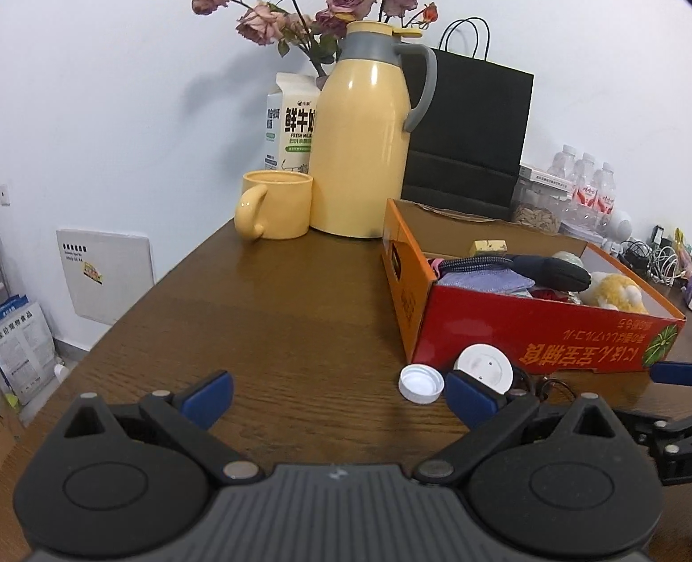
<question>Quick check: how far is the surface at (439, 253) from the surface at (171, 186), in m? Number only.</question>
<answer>0.645</answer>
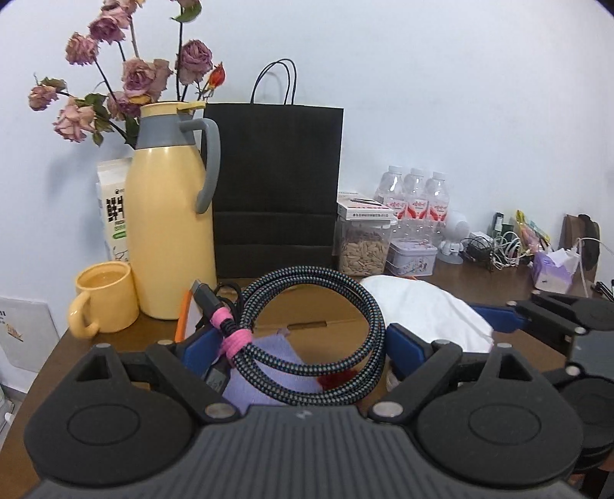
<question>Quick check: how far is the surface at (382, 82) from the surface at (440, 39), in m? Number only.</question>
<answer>0.244</answer>
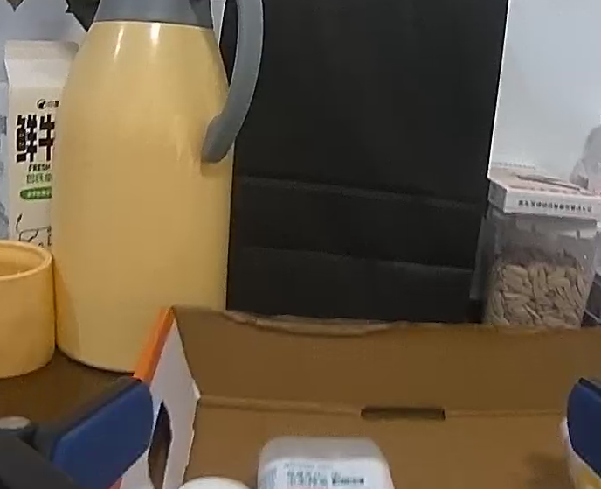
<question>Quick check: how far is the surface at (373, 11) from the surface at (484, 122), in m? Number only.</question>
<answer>0.140</answer>
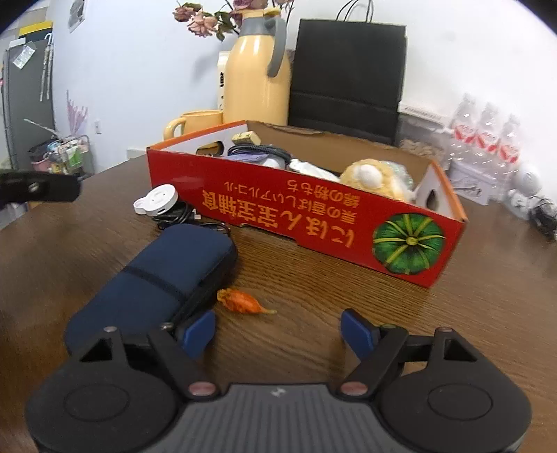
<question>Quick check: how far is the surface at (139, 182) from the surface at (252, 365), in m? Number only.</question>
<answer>0.348</answer>
